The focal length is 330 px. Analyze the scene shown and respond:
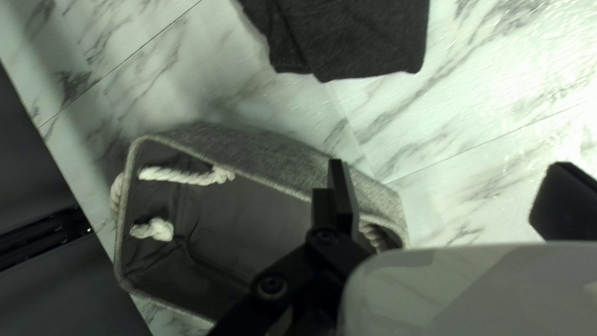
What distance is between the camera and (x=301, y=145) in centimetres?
43.2

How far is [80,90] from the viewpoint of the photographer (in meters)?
0.51

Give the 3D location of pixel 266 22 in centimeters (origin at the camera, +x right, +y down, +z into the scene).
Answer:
(-3.4, -16.3, 35.5)

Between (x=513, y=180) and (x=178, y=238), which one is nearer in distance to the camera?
(x=513, y=180)

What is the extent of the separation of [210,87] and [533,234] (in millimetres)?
425

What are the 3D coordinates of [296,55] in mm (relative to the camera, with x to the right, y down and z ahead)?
(-3, -123, 340)

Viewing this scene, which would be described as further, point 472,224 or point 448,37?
point 472,224

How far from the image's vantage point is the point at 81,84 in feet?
1.68

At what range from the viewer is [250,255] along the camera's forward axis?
19.12 inches

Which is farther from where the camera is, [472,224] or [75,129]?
[75,129]

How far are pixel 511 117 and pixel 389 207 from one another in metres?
0.16

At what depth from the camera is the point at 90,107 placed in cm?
51.5

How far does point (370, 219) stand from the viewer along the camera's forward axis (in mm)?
309

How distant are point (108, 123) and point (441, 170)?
18.61 inches

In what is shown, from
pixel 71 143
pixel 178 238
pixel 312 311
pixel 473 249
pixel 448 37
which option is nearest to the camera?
pixel 473 249

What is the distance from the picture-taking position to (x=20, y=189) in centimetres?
53.6

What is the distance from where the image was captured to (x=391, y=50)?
0.32 metres

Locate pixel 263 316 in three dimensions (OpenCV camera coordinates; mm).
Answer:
(-10, 37, 92)

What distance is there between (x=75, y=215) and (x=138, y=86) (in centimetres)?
27.0

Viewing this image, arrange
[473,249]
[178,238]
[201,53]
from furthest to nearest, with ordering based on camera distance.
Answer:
[178,238] → [201,53] → [473,249]

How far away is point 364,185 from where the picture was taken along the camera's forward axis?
0.38 m

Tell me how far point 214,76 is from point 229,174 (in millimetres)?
131

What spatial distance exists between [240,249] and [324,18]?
32.3cm
